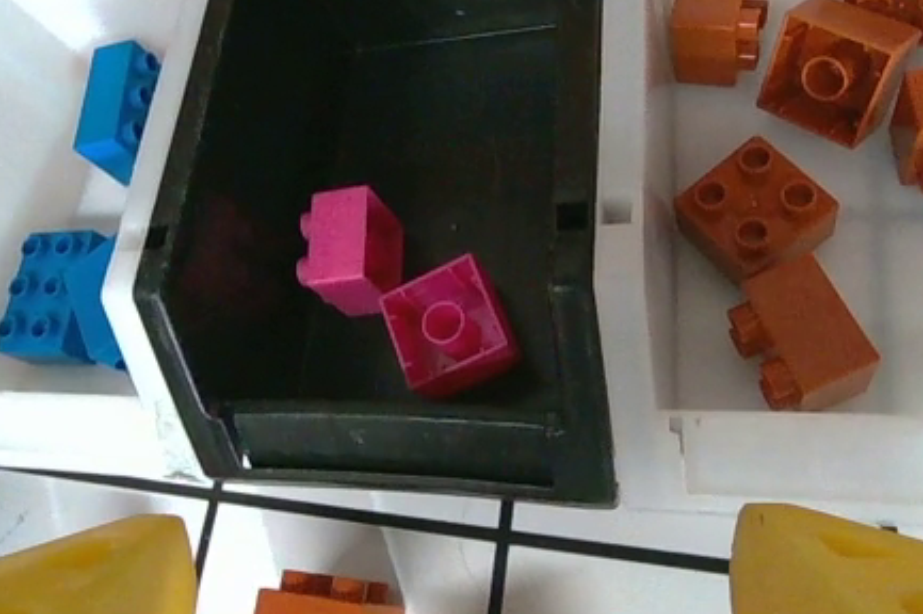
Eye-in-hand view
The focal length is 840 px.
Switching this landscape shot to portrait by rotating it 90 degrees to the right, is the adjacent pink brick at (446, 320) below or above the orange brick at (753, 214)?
above
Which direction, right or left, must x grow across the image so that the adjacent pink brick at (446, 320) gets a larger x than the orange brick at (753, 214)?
left
